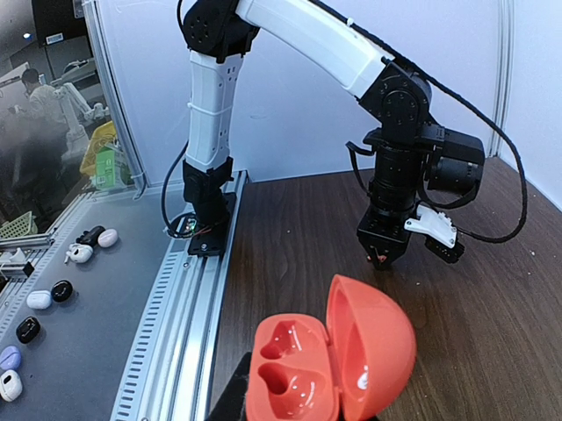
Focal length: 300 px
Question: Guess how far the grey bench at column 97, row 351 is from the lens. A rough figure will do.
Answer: Roughly 35 cm from the viewpoint.

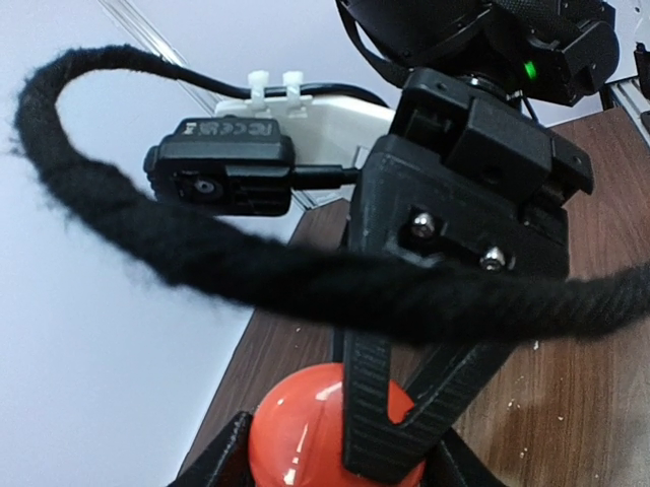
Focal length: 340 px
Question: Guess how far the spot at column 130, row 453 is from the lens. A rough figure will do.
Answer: Roughly 44 cm from the viewpoint.

